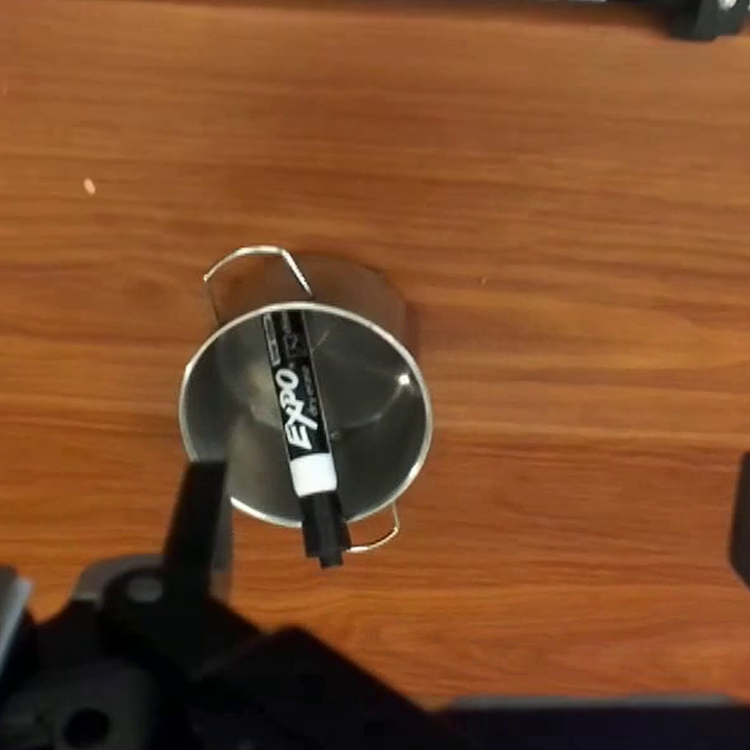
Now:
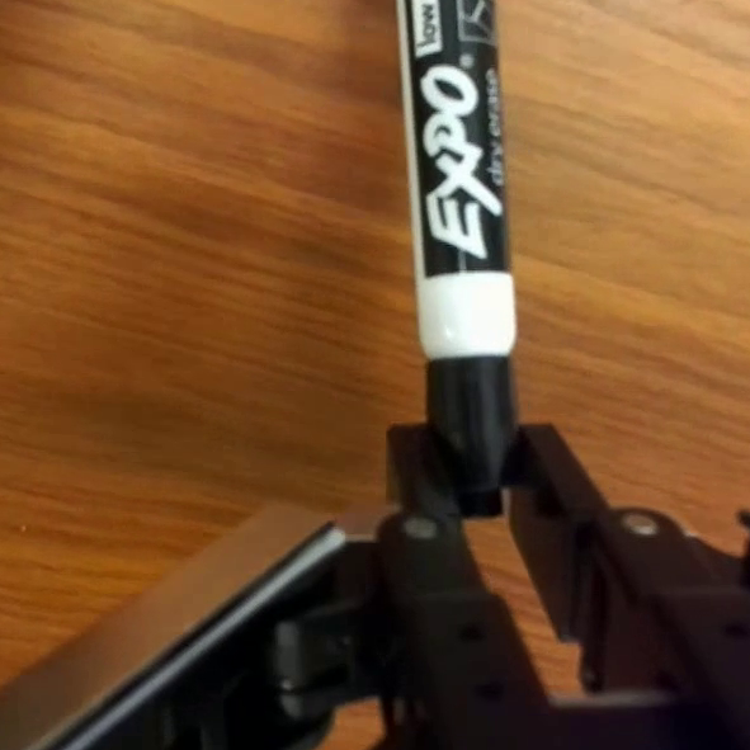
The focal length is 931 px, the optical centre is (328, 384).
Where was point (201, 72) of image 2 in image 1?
[520, 391]
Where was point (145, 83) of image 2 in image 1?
[495, 400]
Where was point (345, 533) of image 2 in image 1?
on the gripper
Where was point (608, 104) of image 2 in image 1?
[717, 364]
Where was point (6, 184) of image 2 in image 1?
[439, 450]
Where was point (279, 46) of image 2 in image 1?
[554, 374]
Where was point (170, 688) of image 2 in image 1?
on the gripper
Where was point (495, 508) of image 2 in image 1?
on the gripper
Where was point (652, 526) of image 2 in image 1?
on the gripper
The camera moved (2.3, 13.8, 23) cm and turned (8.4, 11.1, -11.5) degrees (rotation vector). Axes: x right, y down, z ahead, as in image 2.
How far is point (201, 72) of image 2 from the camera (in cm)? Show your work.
Match in image 1: (520, 391)
Lens distortion: small
With the camera's turn undone = (520, 391) rotated by (-8.4, -11.1, 11.5) degrees = (320, 547)
Disparity in y = 547 − 72 = 475 px
Pixels from centre = 547 − 384 = 163 px
Depth = (focal length × move down − pixels from centre × move ahead) ÷ disparity = (931 × 13.8 − 163 × 23) ÷ 475 = (12847.8 − 3749) ÷ 475 = 9098.8 ÷ 475 = 19.2 cm
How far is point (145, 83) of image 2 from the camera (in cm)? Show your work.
Match in image 1: (495, 400)
Lens distortion: small
With the camera's turn undone = (495, 400) rotated by (-8.4, -11.1, 11.5) degrees = (295, 551)
Disparity in y = 551 − 83 = 468 px
Pixels from centre = 551 − 384 = 167 px
Depth = (focal length × move down − pixels from centre × move ahead) ÷ disparity = (931 × 13.8 − 167 × 23) ÷ 468 = (12847.8 − 3841) ÷ 468 = 9006.8 ÷ 468 = 19.2 cm
